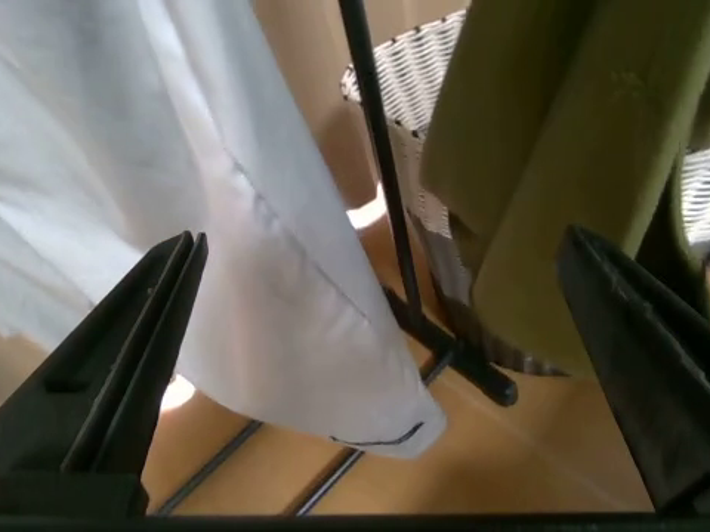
[request] How far does the camera sit from the spot at pixel <367, 473> in m?
[reply] 0.741
[request] How far does the camera sit from the spot at pixel <491, 472> in m?
[reply] 0.737
[request] Give me the depth of the spot at pixel <299, 441>. Give it in m.
[reply] 0.769
[request] Depth to the spot at pixel <326, 478>, please. Give it in m.
[reply] 0.732
[request] Camera-to-spot at pixel <463, 348> range in m?
[reply] 0.825
[request] Work out how far the spot at pixel <443, 379> is from the camera's viewpoint. Give it in m.
[reply] 0.831
[request] Report the point-to-point distance between the spot at pixel <491, 472> and the spot at pixel <367, 473>. Give it in m.
[reply] 0.188
[request] Not the pixel distance, the real one: how far is the spot at pixel <299, 441> from the spot at pixel <580, 392> in m?
[reply] 0.459
